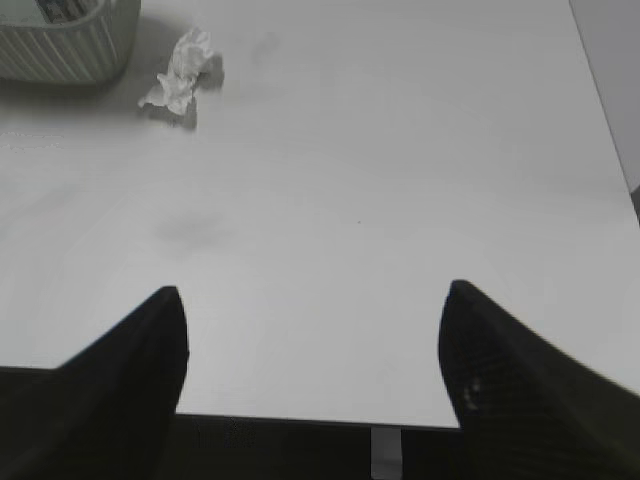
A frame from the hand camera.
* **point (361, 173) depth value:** 430 mm
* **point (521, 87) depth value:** 491 mm
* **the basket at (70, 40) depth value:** 388 mm
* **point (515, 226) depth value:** 409 mm
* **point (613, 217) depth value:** 418 mm
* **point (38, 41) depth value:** 388 mm
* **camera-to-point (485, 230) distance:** 406 mm
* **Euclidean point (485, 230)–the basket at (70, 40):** 365 mm
